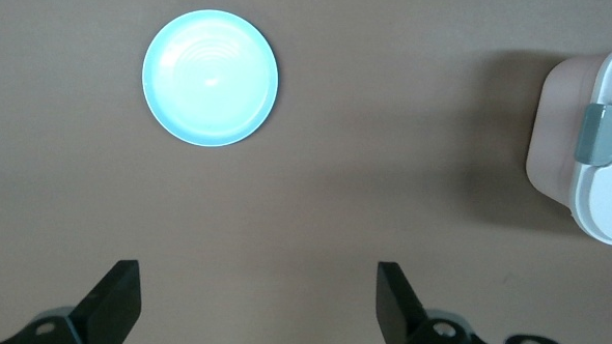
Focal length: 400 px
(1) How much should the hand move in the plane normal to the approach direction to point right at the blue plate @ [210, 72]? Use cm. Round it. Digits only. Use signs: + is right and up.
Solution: [-9, 11]
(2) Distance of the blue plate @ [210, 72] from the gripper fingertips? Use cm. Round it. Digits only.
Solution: 43
